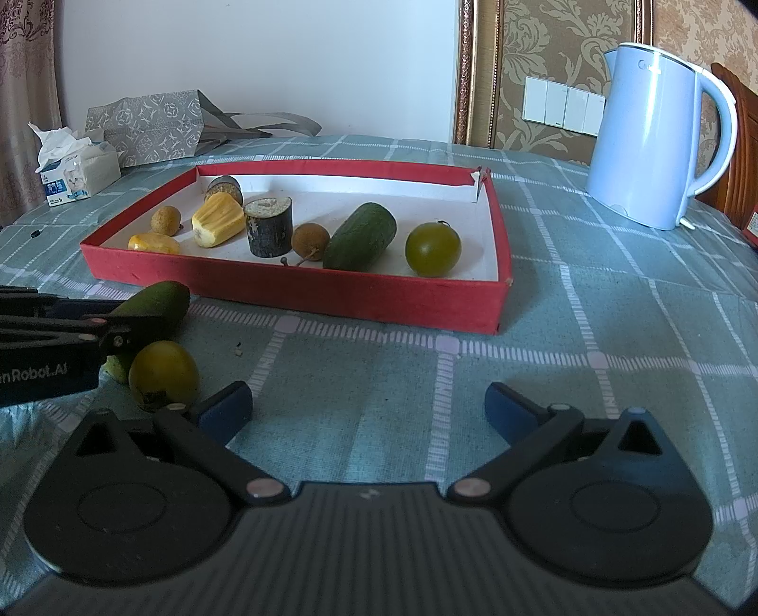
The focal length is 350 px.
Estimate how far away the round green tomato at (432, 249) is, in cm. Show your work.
Real size ~ 3.5 cm
Edges: (405, 252), (461, 246)
Apparent size = sqrt((461 - 405)**2 + (252 - 246)**2) = 56 px
Distance = focal length * real size / apparent size = 350 * 3.5 / 56 = 21.9 cm
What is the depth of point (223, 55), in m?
0.653
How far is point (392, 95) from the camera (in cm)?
67.5
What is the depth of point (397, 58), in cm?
62.4
